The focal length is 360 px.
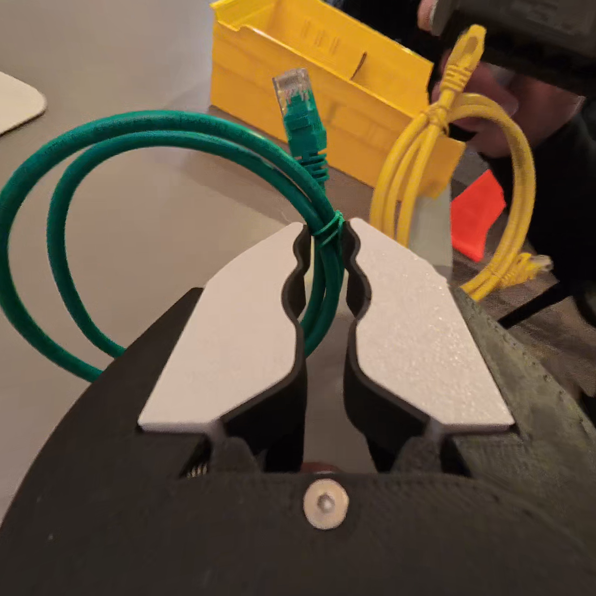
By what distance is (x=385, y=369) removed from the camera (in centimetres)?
7.3

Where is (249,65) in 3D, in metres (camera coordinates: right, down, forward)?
(-0.047, -0.240, 0.344)

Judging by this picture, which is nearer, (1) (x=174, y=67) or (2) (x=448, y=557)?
(2) (x=448, y=557)

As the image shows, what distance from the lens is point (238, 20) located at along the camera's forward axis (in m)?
0.367

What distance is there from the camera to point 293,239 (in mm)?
112

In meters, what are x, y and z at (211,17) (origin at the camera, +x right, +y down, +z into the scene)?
(-0.134, -0.447, 0.527)

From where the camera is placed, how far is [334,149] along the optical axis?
0.394 metres

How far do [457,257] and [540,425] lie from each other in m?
1.714

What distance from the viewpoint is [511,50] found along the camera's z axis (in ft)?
0.490

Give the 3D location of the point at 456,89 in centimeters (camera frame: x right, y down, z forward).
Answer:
(7.2, -9.6, 14.7)

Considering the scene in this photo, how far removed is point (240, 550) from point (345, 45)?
576 millimetres

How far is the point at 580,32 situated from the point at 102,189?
321mm

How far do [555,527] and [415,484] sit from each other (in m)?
0.020

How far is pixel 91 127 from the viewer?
0.352 ft

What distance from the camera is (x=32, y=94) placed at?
315 mm

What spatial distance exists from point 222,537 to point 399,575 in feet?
0.073

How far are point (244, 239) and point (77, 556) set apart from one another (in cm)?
27.3

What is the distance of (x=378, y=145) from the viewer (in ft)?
1.215

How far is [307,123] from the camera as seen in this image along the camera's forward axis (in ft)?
0.381
